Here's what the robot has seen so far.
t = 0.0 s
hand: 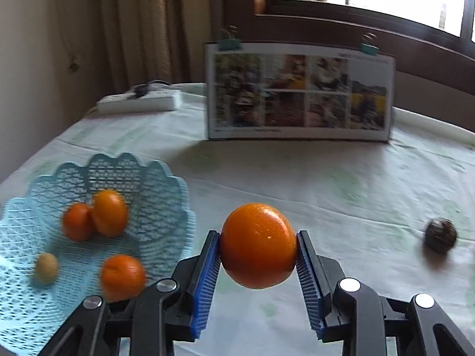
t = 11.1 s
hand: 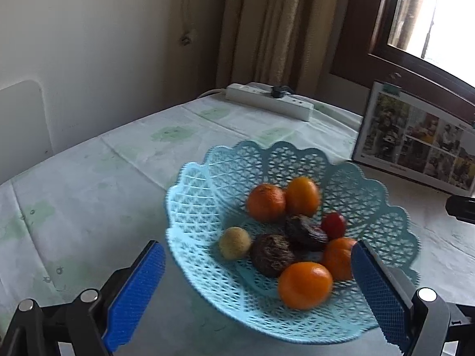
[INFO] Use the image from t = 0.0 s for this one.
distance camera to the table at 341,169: 12 inches
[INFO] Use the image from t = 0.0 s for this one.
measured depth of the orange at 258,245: 4 inches
